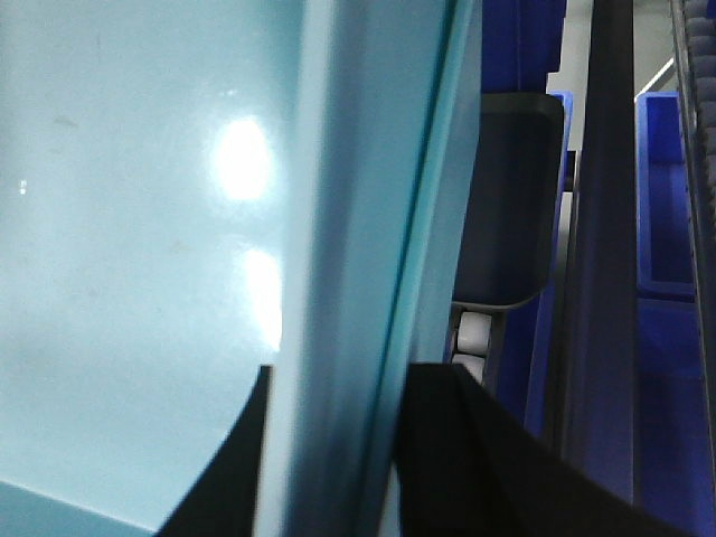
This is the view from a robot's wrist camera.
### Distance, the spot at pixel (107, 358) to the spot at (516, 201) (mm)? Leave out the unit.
331

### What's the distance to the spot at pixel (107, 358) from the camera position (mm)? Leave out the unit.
193

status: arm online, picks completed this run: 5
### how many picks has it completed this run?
5 picks

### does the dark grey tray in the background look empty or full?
the part of it that's visible looks empty.

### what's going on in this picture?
a big shiny pale blue surface with a blurry rim fills much of the view, with a dark blurry shape at the bottom and a dark grey tray and blue bins behind it.

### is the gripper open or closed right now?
can't tell from this view

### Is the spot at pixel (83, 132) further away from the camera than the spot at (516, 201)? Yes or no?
no

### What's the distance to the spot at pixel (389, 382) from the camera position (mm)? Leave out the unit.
96

